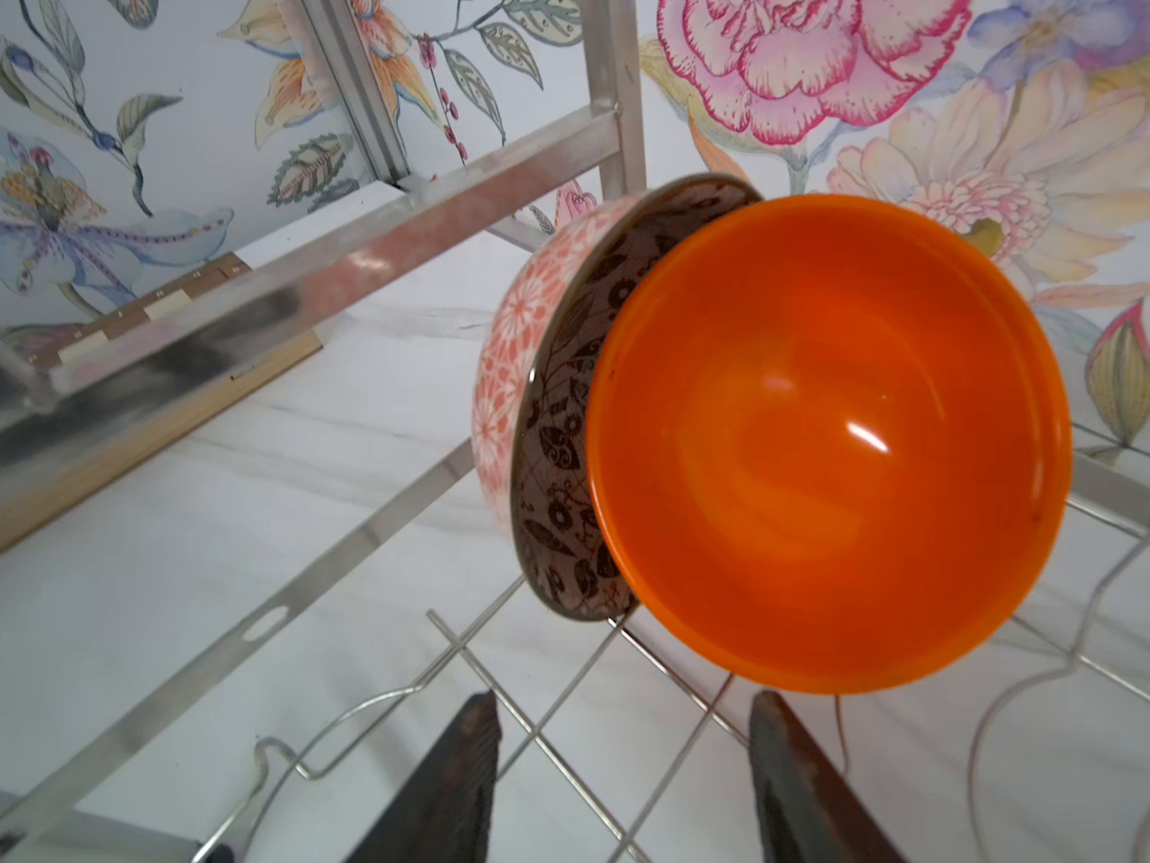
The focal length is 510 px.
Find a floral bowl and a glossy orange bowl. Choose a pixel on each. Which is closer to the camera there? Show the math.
Floral bowl: pixel (578, 278), depth ≈ 9.4 cm
Glossy orange bowl: pixel (830, 417), depth ≈ 14.3 cm
Depths: 9.4 < 14.3
Closer to the camera: floral bowl
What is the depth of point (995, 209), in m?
0.228
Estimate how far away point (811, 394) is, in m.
0.144
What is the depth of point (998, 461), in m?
0.125
